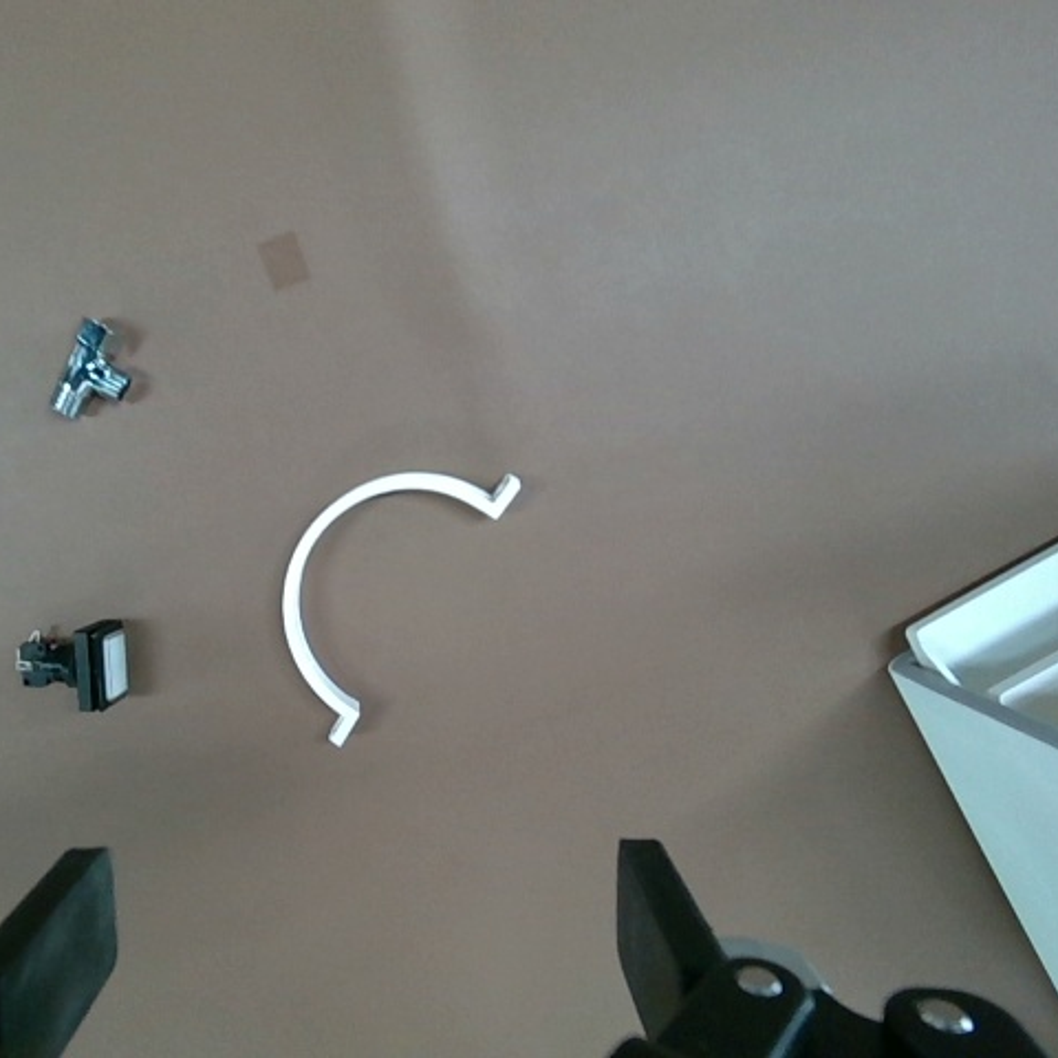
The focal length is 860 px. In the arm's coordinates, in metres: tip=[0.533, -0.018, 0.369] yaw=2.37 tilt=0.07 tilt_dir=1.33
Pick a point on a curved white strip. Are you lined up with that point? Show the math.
Curved white strip: at (492, 505)
Spot straight below the gripper: (385, 548)
Gap right in the image ≈ 0.066 m
Gap up in the image ≈ 0.027 m
Image right, in the arm's axes = (cos(yaw), sin(yaw)) = (cos(2.37), sin(2.37)) = (-0.717, 0.697)
Image up, in the arm's axes = (-sin(yaw), cos(yaw)) = (-0.697, -0.717)
Move = gap right × image right + gap up × image up = 0.066 × (-0.717, 0.697) + 0.027 × (-0.697, -0.717) = (-0.066, 0.027) m
Goal = tip + move = (0.533, -0.018) + (-0.066, 0.027) = (0.467, 0.009) m
Length of the move = √((-0.066)² + 0.027²) = 0.071 m
Lined up (within 0.02 m)? 0.071 ≥ 0.02, so no
